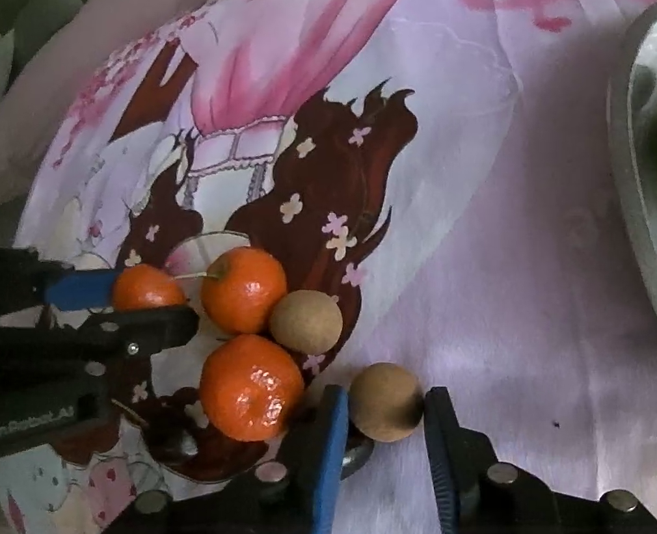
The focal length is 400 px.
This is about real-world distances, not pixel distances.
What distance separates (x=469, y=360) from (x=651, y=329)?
66 millimetres

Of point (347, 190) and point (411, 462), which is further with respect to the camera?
point (347, 190)

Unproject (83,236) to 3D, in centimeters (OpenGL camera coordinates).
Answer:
(-18.6, 2.5, -26.0)

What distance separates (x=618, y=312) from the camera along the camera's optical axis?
0.106m

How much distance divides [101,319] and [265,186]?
10.2cm

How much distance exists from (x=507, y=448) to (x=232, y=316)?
114mm

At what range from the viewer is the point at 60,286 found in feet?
0.514

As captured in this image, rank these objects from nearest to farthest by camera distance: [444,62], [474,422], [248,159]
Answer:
[474,422] < [444,62] < [248,159]

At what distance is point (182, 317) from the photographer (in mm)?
166

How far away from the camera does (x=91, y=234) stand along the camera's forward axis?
25.5 centimetres

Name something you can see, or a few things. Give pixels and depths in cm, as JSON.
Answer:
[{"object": "pink printed cloth", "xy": [503, 224], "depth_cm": 13.4}, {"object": "brown longan", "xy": [387, 402], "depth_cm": 12.0}, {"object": "mandarin", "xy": [146, 289], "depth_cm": 16.5}, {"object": "steel tray", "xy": [633, 198], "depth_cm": 8.9}]

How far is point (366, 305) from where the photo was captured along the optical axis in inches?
6.05

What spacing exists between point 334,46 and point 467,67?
0.083m

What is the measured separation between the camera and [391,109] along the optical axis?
0.172 metres

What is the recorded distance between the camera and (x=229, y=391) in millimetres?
137

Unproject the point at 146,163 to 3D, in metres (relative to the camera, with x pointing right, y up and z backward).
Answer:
(-0.126, 0.071, -0.248)

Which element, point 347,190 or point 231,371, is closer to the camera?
point 231,371

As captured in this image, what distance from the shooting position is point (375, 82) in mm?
182
